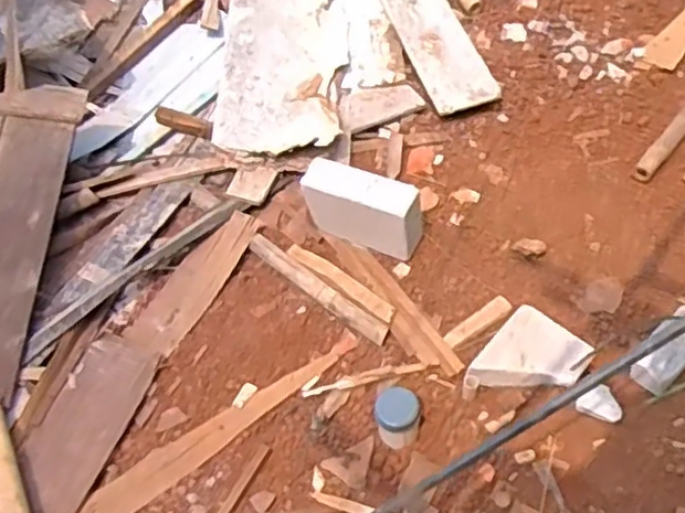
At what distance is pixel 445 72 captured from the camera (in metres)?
2.163

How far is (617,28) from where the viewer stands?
2.279 m

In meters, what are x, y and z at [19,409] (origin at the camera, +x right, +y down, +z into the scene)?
(-0.735, 0.349, 1.648)

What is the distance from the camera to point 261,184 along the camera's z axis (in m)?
1.961

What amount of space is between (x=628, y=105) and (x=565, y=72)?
0.714 feet

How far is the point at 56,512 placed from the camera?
1.526m

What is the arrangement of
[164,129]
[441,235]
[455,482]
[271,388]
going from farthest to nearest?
[164,129]
[441,235]
[271,388]
[455,482]

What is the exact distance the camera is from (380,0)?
2.319 metres

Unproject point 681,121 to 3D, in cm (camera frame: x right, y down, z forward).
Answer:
(93.6, -37.3, 202.0)

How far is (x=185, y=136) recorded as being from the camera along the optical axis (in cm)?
211.4

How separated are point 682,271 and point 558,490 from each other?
650mm

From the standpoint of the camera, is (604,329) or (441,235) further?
(441,235)

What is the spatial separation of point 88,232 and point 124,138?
1.224 feet

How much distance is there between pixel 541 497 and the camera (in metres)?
1.510

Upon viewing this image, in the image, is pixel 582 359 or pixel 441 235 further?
pixel 441 235

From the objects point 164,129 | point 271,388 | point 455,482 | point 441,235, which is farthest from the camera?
point 164,129

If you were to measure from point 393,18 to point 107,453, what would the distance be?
4.992 ft

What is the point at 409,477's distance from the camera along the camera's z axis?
154.6 centimetres

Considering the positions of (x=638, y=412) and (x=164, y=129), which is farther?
(x=164, y=129)

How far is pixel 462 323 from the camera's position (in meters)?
1.744

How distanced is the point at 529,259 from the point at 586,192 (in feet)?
0.918

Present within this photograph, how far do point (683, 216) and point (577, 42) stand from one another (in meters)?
0.702

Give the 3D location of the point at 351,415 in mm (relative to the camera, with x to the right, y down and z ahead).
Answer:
(21, 355, 1625)
